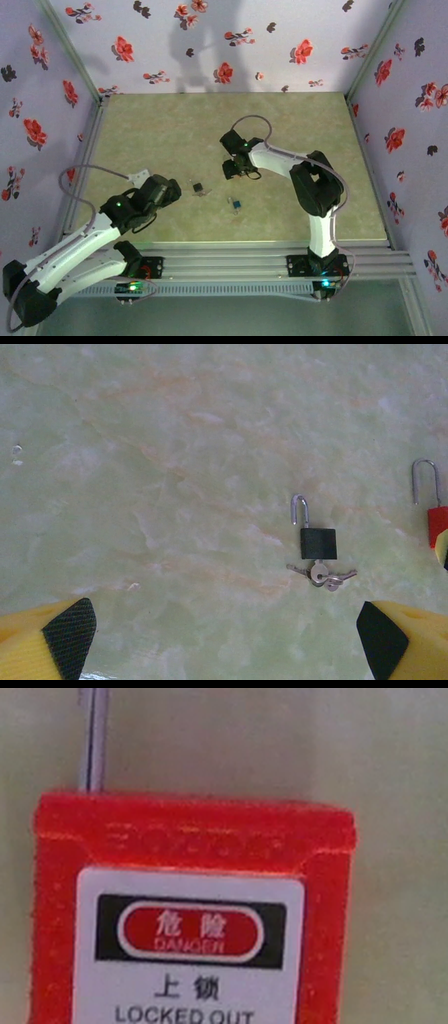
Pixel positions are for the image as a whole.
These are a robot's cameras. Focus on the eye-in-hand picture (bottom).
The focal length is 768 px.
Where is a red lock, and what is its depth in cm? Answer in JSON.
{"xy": [189, 978], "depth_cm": 9.3}
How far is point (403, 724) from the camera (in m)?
0.110
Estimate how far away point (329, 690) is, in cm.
10.9
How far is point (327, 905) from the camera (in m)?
0.093
